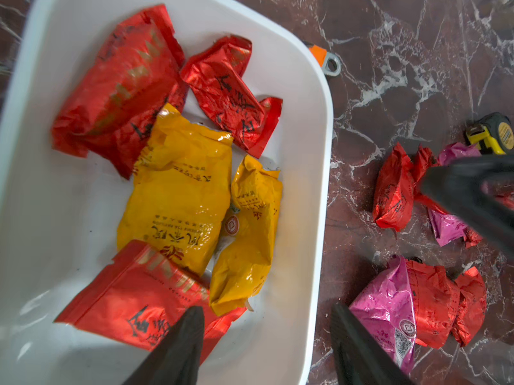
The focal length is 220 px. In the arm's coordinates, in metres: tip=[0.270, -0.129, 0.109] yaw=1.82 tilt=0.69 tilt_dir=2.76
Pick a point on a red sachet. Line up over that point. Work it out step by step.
Red sachet: at (212, 71)
Spot straight below the gripper: (234, 281)
Error right in the picture ≈ -0.013 m
Error up in the picture ≈ 0.130 m
Picture right, in the arm's axes = (cos(yaw), sin(yaw)) = (cos(1.82), sin(1.82)) = (-0.247, 0.969)
Picture up, in the arm's axes = (-sin(yaw), cos(yaw)) = (-0.969, -0.247)
Move = error right * picture right + error up * picture up = -0.013 * (-0.247, 0.969) + 0.130 * (-0.969, -0.247) = (-0.123, -0.045) m
Goal = tip + move = (0.270, -0.129) + (-0.123, -0.045) = (0.147, -0.174) m
Length of the move = sqrt((-0.123)^2 + (-0.045)^2) = 0.131 m
Lined up to begin with (within 0.02 m)? 0.131 >= 0.02, so no
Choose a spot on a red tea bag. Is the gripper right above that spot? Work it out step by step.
Red tea bag: at (107, 115)
Spot straight below the gripper: (234, 281)
Error right in the picture ≈ -0.069 m
Error up in the picture ≈ 0.090 m
Picture right, in the arm's axes = (cos(yaw), sin(yaw)) = (cos(1.82), sin(1.82)) = (-0.247, 0.969)
Picture up, in the arm's axes = (-sin(yaw), cos(yaw)) = (-0.969, -0.247)
Move = error right * picture right + error up * picture up = -0.069 * (-0.247, 0.969) + 0.090 * (-0.969, -0.247) = (-0.070, -0.089) m
Goal = tip + move = (0.270, -0.129) + (-0.070, -0.089) = (0.200, -0.218) m
Length of the move = sqrt((-0.070)^2 + (-0.089)^2) = 0.113 m
Lined up (within 0.02 m)? 0.113 >= 0.02, so no
